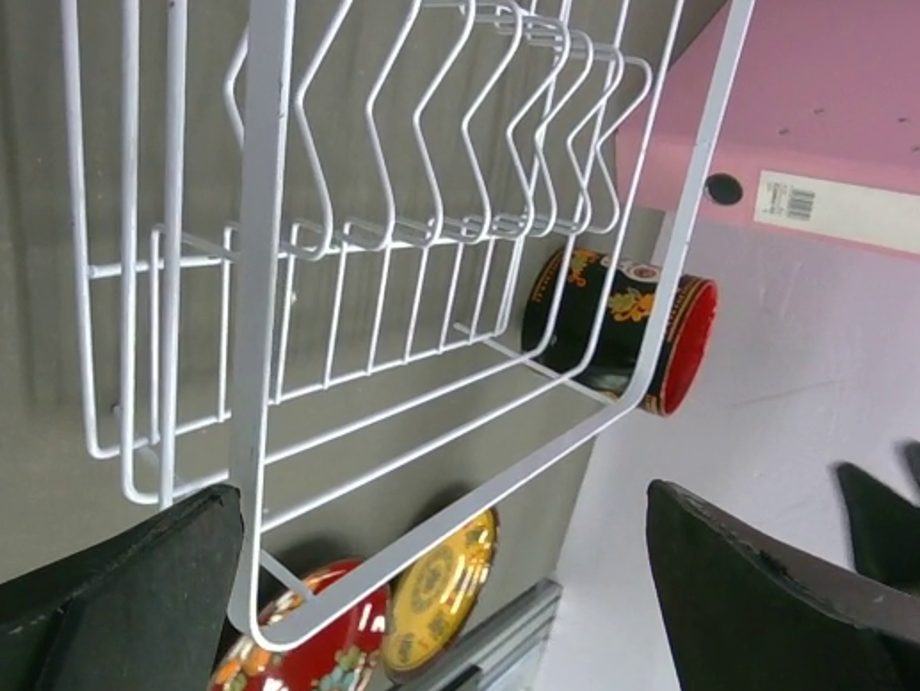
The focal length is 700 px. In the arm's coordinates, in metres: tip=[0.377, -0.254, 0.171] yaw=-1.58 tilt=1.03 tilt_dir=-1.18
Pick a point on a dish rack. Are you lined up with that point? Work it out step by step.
Dish rack: at (540, 175)
Where the gripper would land, going straight down: (75, 350)
Gap right in the picture ~ 0.330 m
Gap up in the picture ~ -0.006 m, ignoring height (the point only appears above the landing spot because of the viewpoint)
Picture right, in the arm's axes = (cos(yaw), sin(yaw)) = (cos(-1.58), sin(-1.58)) = (-0.009, -1.000)
Picture up, in the arm's axes = (-sin(yaw), cos(yaw)) = (1.000, -0.009)
Move = gap right * picture right + gap up * picture up = 0.330 * (-0.009, -1.000) + (-0.006) * (1.000, -0.009) = (-0.009, -0.330) m
Target = tip + move = (0.377, -0.254) + (-0.009, -0.330) = (0.368, -0.584) m
Distance to move = sqrt((-0.009)**2 + (-0.330)**2) = 0.330 m
Lined up (within 0.02 m)? 0.330 >= 0.02, so no
